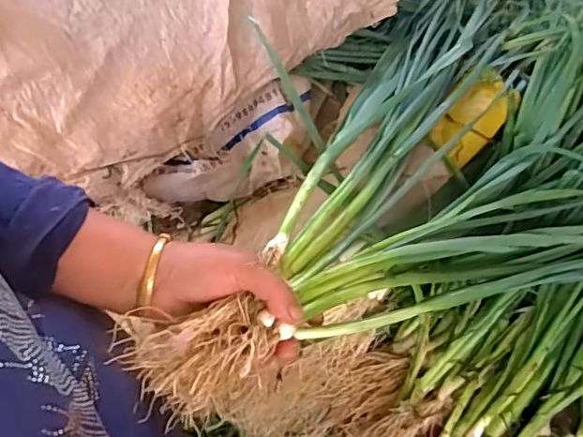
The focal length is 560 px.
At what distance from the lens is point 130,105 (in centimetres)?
60.7

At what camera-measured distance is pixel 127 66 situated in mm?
613

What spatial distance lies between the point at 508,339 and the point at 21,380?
482 mm

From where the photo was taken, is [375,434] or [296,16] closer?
[375,434]

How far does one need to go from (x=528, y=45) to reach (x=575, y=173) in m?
0.161

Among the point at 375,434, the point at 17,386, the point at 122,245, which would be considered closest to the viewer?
the point at 17,386

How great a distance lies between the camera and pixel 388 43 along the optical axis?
0.700m

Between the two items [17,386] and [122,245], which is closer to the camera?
[17,386]

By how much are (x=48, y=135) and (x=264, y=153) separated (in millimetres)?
235

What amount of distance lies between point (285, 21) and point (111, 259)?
1.251ft

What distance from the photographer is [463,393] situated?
55.7 centimetres

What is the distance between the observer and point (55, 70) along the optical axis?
0.579m

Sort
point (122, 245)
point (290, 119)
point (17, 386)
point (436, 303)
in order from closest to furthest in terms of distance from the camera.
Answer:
point (17, 386), point (122, 245), point (436, 303), point (290, 119)

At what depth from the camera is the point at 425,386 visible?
54.4 cm

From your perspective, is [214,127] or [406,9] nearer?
[214,127]

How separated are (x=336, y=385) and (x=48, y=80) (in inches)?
16.95

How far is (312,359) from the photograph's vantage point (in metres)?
0.560

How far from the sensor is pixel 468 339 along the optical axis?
0.553 metres

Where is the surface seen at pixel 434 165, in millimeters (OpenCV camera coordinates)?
(138, -51, 540)

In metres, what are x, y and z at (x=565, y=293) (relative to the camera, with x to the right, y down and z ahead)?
(0.284, 0.078, 0.578)

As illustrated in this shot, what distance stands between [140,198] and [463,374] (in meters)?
0.381

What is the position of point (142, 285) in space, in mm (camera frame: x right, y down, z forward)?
(-101, 45, 378)

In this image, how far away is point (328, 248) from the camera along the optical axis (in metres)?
0.453
